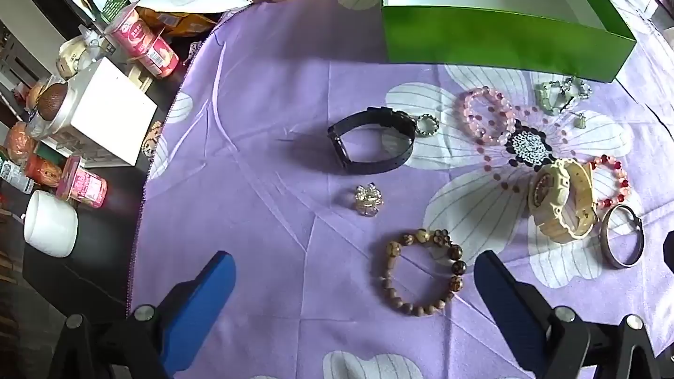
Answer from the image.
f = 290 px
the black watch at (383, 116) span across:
7.3 cm
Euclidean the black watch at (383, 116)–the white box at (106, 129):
33.3 cm
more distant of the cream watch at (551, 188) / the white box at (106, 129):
the white box
